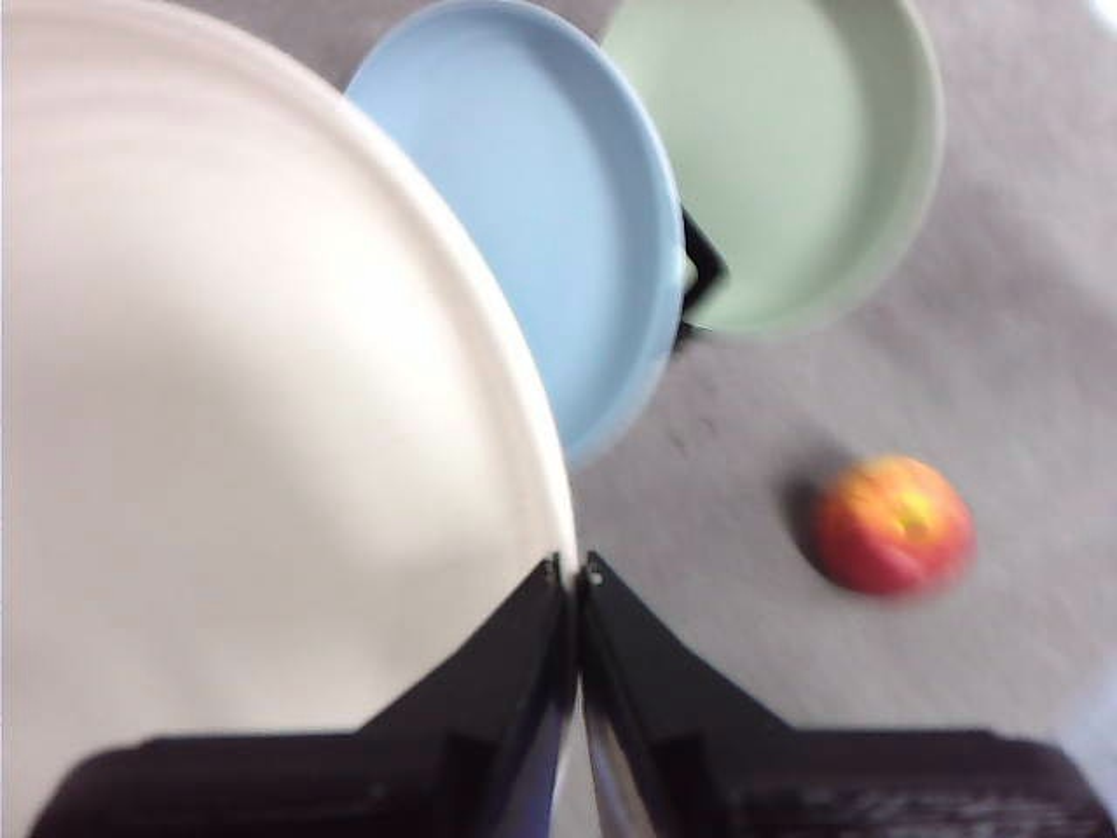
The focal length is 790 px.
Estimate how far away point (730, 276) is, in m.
0.45
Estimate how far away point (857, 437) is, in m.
0.48
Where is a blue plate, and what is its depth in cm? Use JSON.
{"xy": [520, 123], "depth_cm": 33.4}
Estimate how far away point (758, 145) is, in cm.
42.4
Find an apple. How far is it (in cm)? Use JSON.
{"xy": [894, 524], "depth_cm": 39.2}
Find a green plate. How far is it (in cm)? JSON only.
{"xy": [796, 109], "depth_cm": 40.7}
